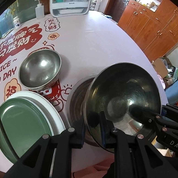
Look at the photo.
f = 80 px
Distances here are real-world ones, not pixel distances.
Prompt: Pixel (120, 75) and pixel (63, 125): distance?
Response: Roughly 0.149 m.

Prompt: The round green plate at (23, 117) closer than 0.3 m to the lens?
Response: Yes.

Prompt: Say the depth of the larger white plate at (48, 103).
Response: 0.172 m.

